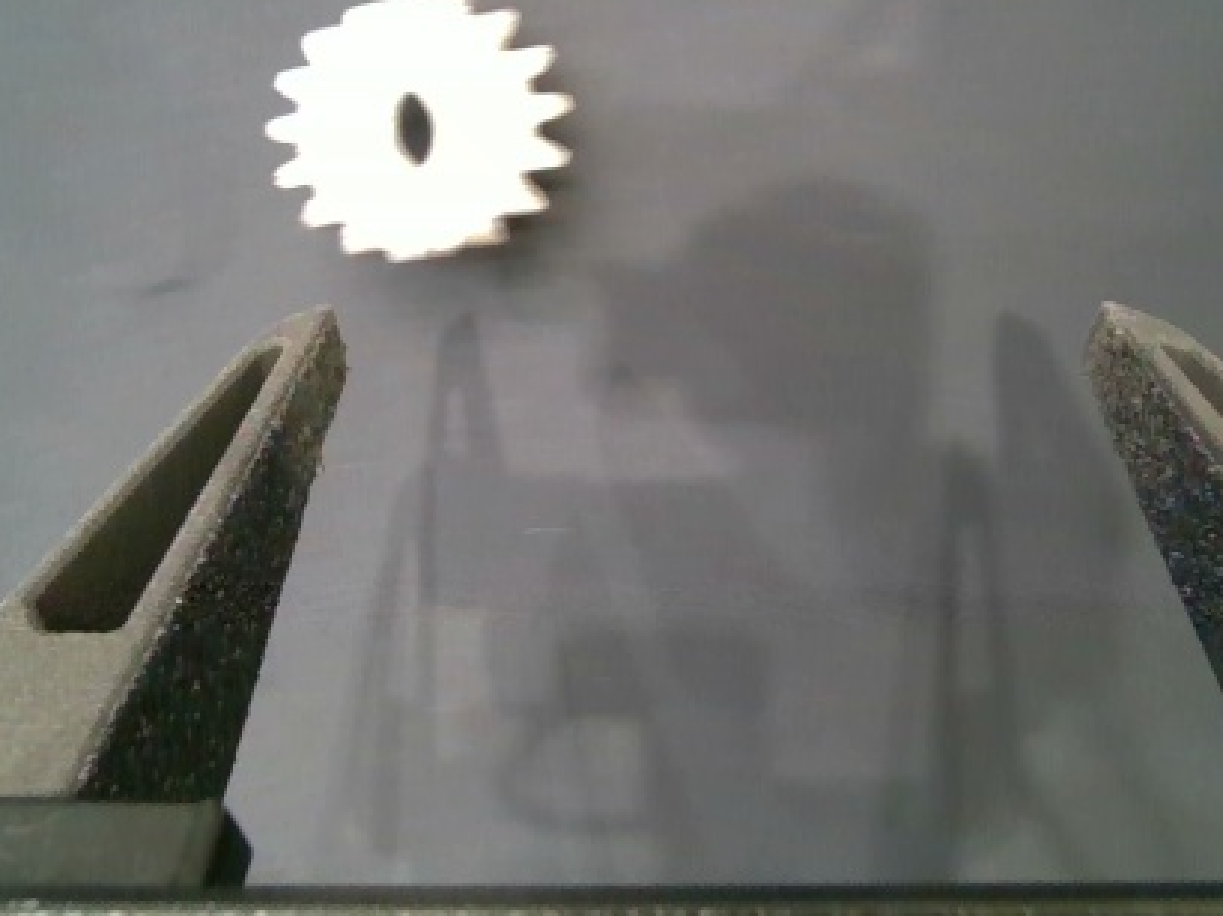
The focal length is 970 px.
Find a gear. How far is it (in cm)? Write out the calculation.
Position in the image: (422, 186)
Edge pixels: (297, 149), (570, 98)
Apparent size = sqrt((570 - 297)^2 + (149 - 98)^2) = 278 px
Actual size ≈ 4.6 cm
Depth = focal length * actual size / apparent size = 970 * 4.6 / 278 = 16.1 cm
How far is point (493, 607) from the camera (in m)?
0.193
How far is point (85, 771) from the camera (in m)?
0.067
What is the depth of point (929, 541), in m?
0.180
